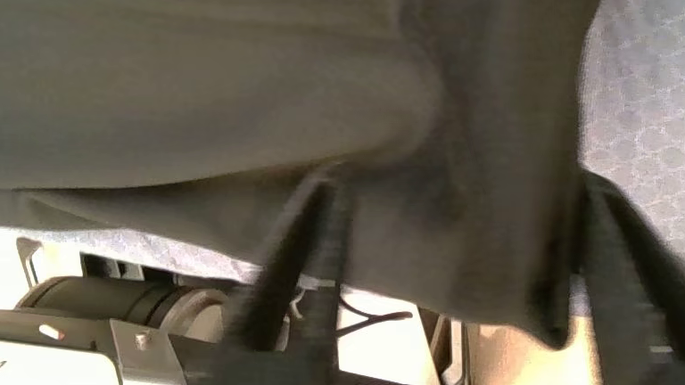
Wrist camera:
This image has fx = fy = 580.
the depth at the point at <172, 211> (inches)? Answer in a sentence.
The camera sees the point at <172, 211> at a depth of 6.7 inches.
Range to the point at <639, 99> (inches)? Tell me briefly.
The depth at the point at <639, 99> is 6.0 inches.
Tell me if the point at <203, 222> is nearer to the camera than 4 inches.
No
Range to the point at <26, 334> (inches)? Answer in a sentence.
Relative to the camera, the point at <26, 334> sits at a depth of 15.6 inches.
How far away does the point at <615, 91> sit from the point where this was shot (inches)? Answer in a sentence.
Looking through the camera, the point at <615, 91> is about 6.1 inches away.
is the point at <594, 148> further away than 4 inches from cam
Yes
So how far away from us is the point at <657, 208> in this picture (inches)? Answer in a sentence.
In this image, the depth of the point at <657, 208> is roughly 6.4 inches.
